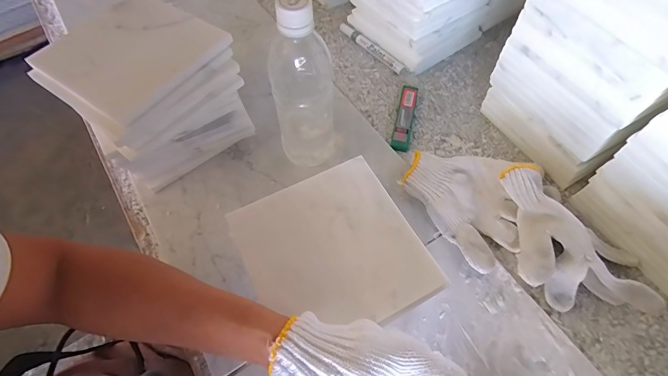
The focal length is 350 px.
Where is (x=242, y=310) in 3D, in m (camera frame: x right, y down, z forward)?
(-0.065, 0.087, 0.251)

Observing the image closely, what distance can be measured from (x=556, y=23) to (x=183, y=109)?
0.392m

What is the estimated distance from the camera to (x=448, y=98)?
524 mm

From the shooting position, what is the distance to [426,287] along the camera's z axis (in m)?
0.305

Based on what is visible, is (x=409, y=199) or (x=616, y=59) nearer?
(x=616, y=59)

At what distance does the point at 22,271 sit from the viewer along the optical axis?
24.7cm

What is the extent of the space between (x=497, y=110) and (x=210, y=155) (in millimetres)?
391

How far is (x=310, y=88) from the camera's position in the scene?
0.350 meters

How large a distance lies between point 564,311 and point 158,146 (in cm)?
45.5

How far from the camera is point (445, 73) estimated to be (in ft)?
1.814

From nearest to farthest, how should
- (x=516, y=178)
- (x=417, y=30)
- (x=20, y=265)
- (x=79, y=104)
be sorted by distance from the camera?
(x=20, y=265) < (x=79, y=104) < (x=516, y=178) < (x=417, y=30)

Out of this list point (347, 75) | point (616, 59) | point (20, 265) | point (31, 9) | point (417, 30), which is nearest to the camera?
point (20, 265)

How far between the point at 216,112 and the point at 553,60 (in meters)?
0.377

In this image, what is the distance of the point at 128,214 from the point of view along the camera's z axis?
438 millimetres

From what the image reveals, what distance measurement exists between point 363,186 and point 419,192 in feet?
0.302

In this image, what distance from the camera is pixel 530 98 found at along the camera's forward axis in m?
0.428

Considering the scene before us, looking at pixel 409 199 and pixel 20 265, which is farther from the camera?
pixel 409 199

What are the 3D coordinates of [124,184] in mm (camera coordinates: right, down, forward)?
(-274, -5, 461)

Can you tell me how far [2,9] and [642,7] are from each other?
87.46 inches

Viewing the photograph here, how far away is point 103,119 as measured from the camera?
338 millimetres

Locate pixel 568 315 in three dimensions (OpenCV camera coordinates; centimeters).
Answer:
(24.3, 13.2, 36.5)

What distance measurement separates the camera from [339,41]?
60.2 cm

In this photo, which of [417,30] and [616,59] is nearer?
[616,59]
